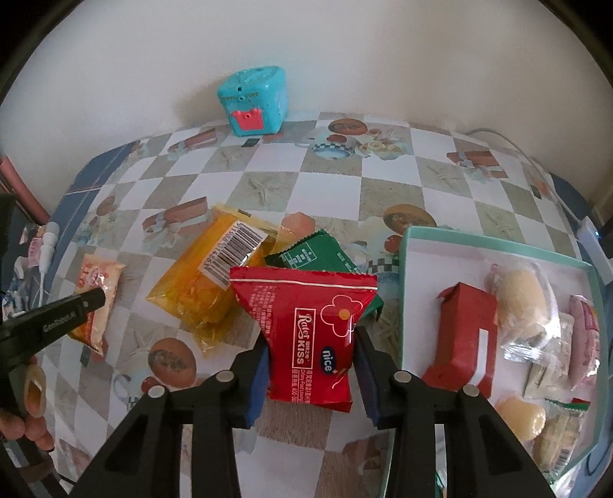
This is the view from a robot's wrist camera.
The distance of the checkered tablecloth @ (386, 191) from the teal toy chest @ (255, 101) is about 19 cm.
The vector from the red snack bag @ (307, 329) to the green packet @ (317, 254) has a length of 8 cm.
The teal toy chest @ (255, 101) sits 23 cm from the camera.
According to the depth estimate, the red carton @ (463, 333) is 12 cm from the camera.
